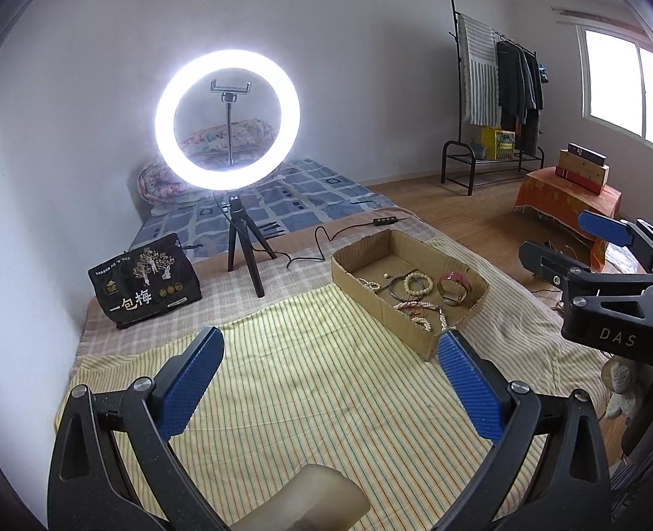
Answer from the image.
distance from camera to point x=204, y=71:
11.7 inches
distance from camera to point x=113, y=275:
16.0 inches
distance from camera to point x=424, y=218:
57.3 inches
distance from camera to point x=329, y=50:
51.2 inches
distance from camera to point x=247, y=259:
20.1 inches
distance from camera to point x=529, y=356:
12.1 inches
point x=445, y=211 camera distance:
59.6 inches
